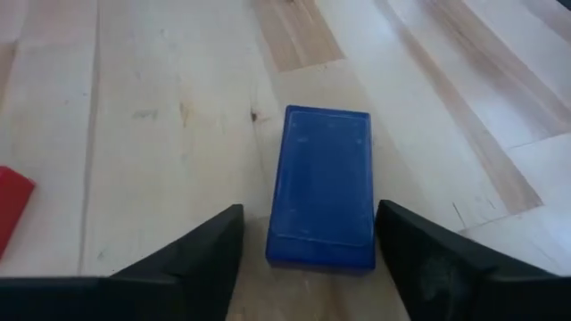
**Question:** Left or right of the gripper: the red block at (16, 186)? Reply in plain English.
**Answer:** Relative to the end effector, the red block at (16, 186) falls on the left.

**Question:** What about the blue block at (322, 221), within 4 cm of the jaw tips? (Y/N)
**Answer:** Y

